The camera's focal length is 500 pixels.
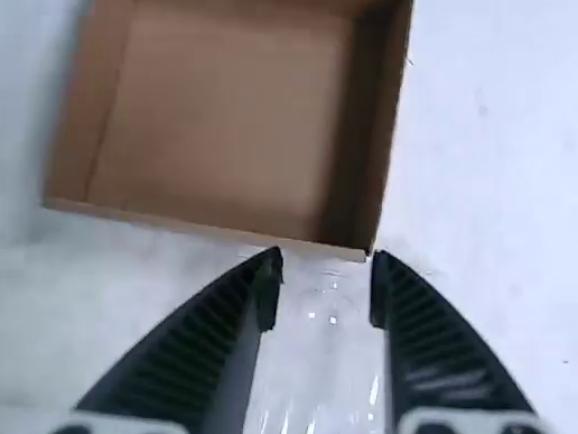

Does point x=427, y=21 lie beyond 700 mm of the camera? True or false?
False.
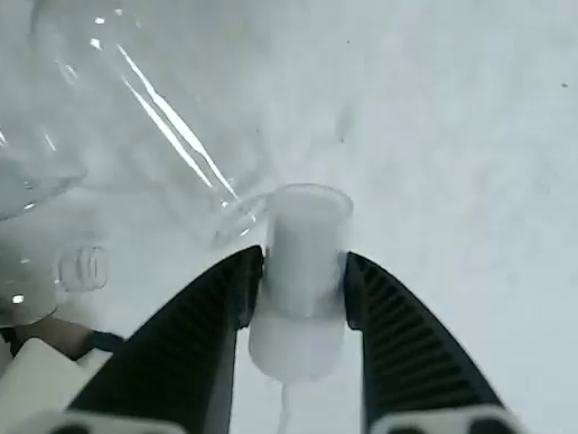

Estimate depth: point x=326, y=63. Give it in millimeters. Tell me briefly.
Measured from the camera, point x=326, y=63 is 188 mm away.
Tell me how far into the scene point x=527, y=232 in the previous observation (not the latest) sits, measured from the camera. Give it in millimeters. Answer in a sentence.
The camera is separated from point x=527, y=232 in the previous observation (not the latest) by 294 mm.
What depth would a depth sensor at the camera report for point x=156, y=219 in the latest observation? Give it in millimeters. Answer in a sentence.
The estimated depth of point x=156, y=219 in the latest observation from the camera is 219 mm.
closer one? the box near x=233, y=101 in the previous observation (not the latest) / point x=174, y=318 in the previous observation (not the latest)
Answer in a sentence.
Of point x=174, y=318 in the previous observation (not the latest) and the box near x=233, y=101 in the previous observation (not the latest), the one nearer the lens is point x=174, y=318 in the previous observation (not the latest).
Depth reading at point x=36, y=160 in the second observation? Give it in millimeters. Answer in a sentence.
In camera coordinates, point x=36, y=160 in the second observation has a depth of 211 mm.
